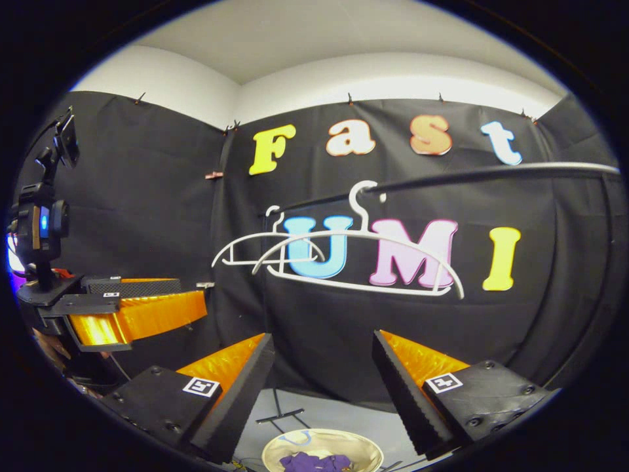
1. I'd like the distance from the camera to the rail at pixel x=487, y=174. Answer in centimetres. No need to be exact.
Estimated at 15 cm.
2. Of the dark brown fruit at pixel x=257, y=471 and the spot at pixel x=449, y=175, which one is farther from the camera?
The camera can't see the dark brown fruit from here.
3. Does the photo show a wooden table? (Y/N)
N
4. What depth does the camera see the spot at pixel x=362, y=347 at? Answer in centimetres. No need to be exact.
Roughly 77 cm from the viewpoint.
